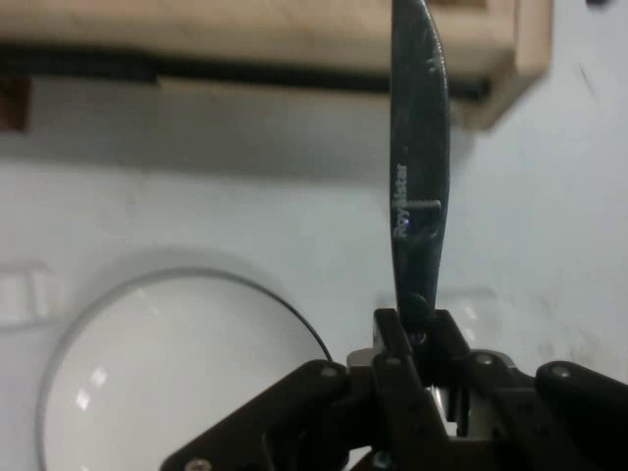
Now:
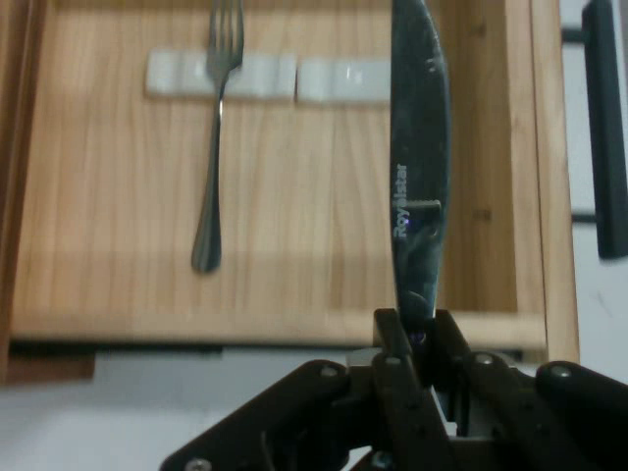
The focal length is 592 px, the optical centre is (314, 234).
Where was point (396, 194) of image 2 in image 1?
moved
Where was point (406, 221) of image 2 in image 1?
moved
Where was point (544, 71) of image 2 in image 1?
out of view
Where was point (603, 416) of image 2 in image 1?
on the gripper
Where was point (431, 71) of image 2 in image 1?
moved
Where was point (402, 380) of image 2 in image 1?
on the gripper
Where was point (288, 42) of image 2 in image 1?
out of view
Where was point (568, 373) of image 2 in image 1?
on the gripper
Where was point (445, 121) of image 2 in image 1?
moved
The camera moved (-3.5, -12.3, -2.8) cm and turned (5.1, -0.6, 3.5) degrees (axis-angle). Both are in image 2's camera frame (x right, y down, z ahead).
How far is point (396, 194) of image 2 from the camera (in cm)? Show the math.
In image 1: it moved, so can't triangulate
Depth by eye ≈ 17.1 cm
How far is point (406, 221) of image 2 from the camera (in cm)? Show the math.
In image 1: it moved, so can't triangulate
Depth by eye ≈ 17.2 cm
